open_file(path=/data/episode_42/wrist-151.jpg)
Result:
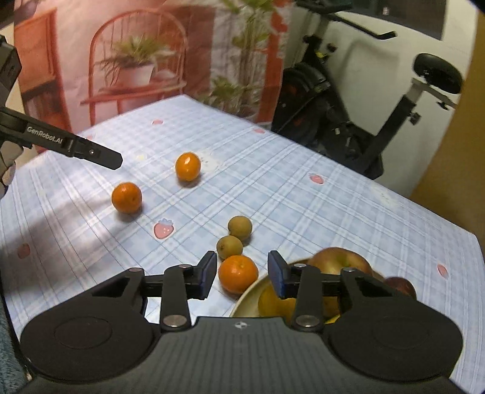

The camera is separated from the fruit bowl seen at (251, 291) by 7.0 inches.
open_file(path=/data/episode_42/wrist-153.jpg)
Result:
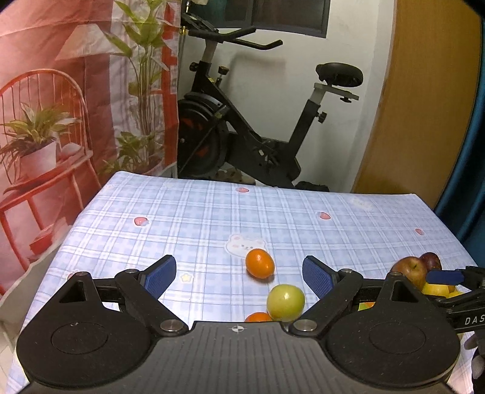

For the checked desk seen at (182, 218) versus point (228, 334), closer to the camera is point (228, 334).
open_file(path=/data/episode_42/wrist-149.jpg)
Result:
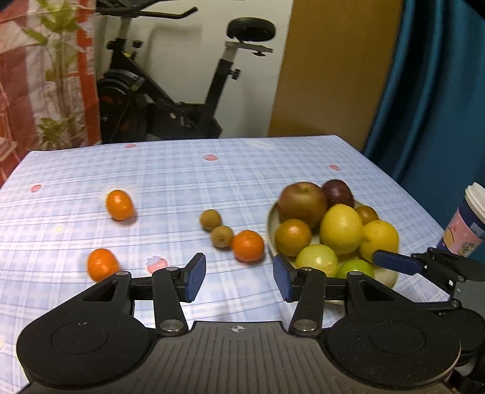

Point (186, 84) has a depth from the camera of 46.8 inches.
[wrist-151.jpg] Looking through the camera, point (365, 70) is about 38.3 inches away.
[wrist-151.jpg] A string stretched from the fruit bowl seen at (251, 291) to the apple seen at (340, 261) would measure 3.1 inches.
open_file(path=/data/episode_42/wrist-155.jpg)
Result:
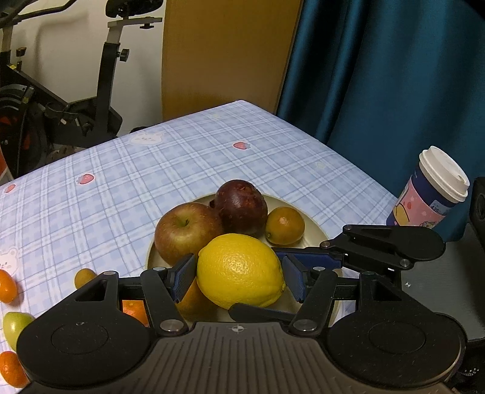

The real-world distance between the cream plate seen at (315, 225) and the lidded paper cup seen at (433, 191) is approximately 6.3 inches.
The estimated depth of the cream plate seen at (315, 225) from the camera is 9.9 inches.
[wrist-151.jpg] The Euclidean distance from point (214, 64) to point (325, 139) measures 25.7 inches.
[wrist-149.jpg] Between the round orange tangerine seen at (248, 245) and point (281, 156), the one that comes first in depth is the round orange tangerine seen at (248, 245).
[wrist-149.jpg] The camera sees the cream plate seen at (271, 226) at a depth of 11.0 inches.
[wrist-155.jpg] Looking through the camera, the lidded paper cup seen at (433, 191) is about 7.9 inches away.
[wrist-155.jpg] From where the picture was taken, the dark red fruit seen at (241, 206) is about 8.6 inches away.
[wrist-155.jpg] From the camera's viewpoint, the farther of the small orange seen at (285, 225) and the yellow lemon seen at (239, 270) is the small orange.
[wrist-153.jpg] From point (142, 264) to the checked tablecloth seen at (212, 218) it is 5.9 inches.
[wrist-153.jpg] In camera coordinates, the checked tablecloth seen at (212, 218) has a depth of 15.8 inches.
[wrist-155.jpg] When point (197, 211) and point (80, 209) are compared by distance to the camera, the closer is point (197, 211).
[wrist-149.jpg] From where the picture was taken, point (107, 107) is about 39.7 inches away.
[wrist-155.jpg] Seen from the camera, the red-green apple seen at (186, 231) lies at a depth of 7.2 inches.
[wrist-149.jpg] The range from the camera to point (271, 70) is 43.0 inches.
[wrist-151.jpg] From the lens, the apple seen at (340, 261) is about 6.7 inches away.
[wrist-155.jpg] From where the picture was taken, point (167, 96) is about 20.2 inches away.
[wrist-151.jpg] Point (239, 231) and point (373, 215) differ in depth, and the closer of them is point (239, 231).
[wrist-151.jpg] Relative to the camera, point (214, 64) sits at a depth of 34.4 inches.
